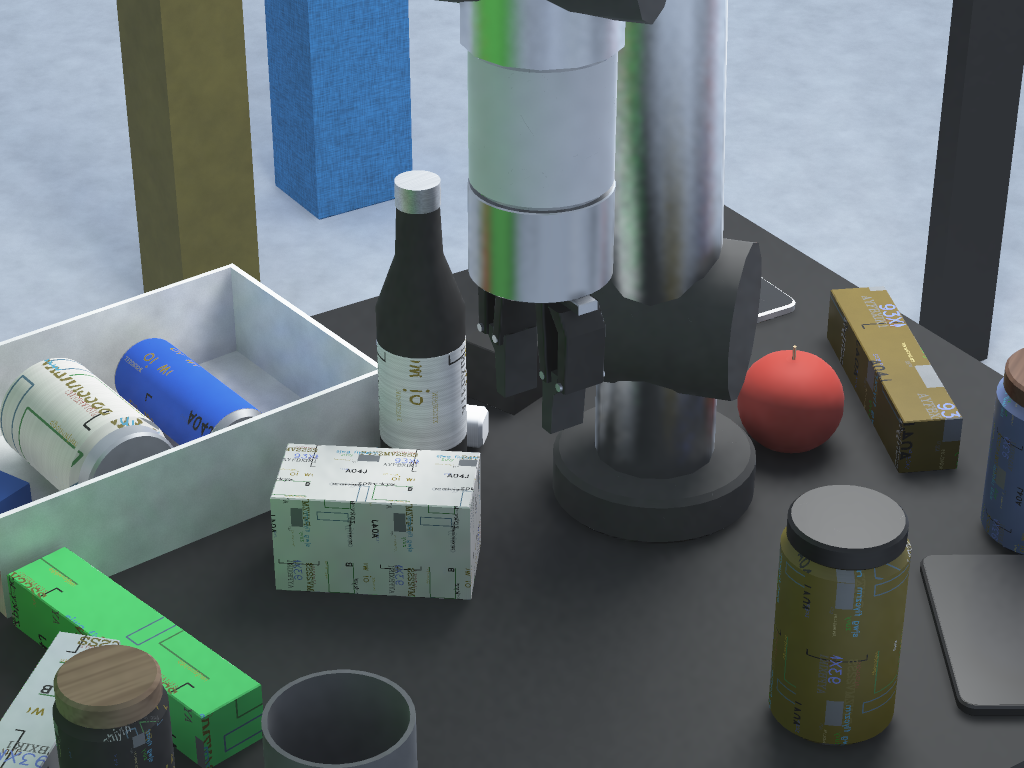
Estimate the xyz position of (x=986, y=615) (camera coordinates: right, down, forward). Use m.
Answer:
(0.300, 0.147, 1.435)

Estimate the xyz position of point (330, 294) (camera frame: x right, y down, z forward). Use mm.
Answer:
(-260, -128, 3253)

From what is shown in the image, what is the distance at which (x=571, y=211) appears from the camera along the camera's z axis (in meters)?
1.120

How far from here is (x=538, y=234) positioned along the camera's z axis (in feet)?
3.684

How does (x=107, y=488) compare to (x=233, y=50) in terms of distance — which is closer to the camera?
(x=107, y=488)

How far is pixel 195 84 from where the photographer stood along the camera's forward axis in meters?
2.942

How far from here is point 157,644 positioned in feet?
4.452

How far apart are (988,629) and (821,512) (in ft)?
0.635

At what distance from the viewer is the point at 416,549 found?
1446mm

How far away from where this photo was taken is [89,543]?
4.802 feet

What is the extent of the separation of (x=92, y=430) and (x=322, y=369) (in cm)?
19.9

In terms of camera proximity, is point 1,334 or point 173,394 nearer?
point 173,394

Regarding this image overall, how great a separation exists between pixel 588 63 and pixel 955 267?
1964 mm

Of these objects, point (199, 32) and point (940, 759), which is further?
point (199, 32)

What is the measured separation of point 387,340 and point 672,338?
0.193 m

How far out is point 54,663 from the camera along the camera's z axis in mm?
1270

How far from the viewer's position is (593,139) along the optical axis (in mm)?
1107
